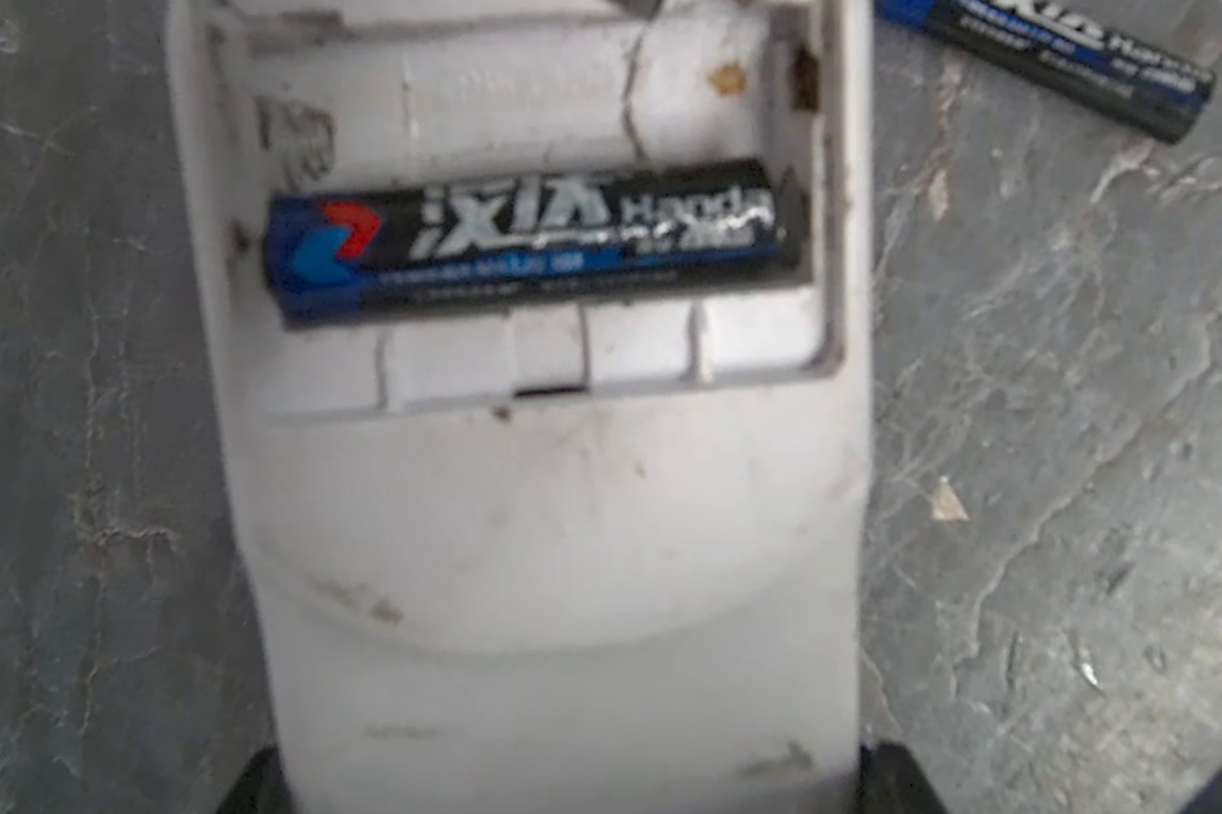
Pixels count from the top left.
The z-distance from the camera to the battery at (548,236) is 3.0 inches.
